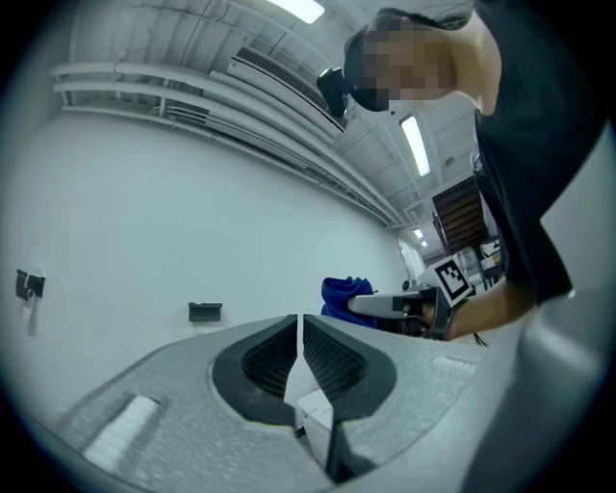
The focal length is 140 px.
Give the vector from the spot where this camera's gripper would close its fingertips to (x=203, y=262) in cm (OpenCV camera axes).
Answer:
(-60.7, 5.5, 66.6)

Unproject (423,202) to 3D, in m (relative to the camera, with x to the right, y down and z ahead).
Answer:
(2.763, -0.963, 2.719)

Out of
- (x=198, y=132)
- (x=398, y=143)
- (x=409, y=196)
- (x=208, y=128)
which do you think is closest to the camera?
(x=198, y=132)

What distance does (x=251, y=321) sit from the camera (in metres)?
0.82

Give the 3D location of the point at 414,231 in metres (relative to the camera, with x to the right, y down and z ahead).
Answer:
(3.534, -0.410, 3.942)

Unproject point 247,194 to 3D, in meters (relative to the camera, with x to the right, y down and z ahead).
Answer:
(-0.477, -0.431, 1.183)

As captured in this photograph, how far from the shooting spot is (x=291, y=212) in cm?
144.6

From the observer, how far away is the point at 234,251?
930mm

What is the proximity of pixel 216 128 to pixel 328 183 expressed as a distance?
1.65 metres

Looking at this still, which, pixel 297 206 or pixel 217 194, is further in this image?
pixel 297 206

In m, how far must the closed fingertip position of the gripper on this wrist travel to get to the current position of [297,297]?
1.06

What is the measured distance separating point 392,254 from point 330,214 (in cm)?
227.7

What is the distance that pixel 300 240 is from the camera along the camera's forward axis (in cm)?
137.7

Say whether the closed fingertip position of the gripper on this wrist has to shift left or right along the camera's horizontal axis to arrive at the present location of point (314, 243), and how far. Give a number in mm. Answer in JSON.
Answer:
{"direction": "right", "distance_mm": 109}

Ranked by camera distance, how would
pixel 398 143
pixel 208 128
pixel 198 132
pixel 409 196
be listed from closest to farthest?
pixel 198 132, pixel 208 128, pixel 398 143, pixel 409 196

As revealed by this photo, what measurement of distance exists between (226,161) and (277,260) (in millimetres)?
1040

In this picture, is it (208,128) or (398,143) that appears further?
(398,143)

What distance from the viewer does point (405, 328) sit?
0.18m

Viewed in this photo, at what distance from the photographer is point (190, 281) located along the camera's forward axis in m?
0.69

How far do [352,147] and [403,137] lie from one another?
779 mm

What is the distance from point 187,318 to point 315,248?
1.19 m

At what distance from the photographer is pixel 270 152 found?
149.4 cm

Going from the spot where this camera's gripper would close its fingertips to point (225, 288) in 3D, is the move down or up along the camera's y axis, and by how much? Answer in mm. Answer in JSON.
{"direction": "down", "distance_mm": 215}

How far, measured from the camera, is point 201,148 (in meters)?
1.02

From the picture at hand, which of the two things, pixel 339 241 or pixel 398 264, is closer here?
pixel 339 241

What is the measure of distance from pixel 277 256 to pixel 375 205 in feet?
7.35

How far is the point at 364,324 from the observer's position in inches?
6.91
